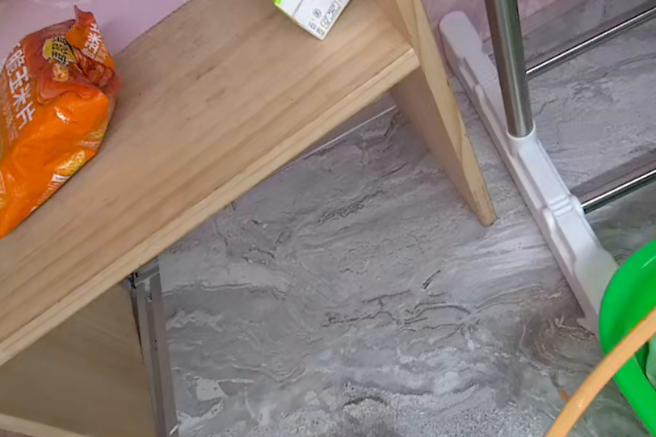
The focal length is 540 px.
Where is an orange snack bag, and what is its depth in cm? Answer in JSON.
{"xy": [60, 81], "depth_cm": 34.8}
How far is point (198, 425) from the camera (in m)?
0.510
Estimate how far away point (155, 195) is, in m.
0.358
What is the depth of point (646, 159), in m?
0.500
